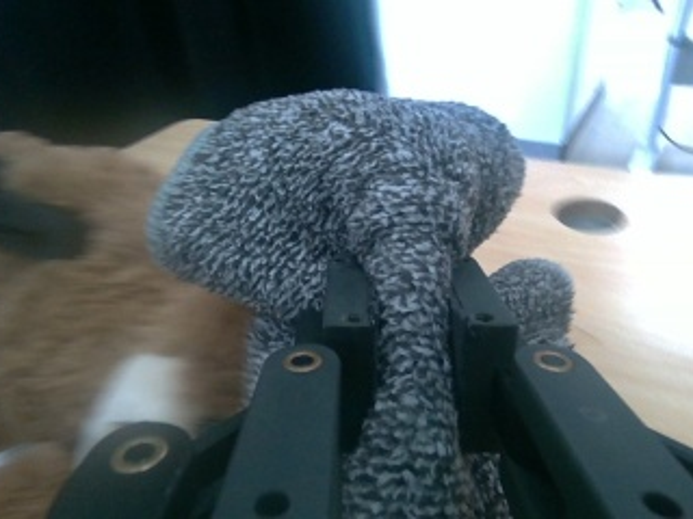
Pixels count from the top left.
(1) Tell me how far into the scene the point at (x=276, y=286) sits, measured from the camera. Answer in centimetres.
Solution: 9.4
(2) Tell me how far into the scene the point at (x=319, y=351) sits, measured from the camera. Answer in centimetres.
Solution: 7.2
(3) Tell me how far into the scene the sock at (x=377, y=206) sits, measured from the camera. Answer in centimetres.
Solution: 8.9
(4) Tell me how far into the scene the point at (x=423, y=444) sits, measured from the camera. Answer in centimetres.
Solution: 7.0
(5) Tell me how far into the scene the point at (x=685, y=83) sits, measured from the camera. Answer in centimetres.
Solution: 149.8
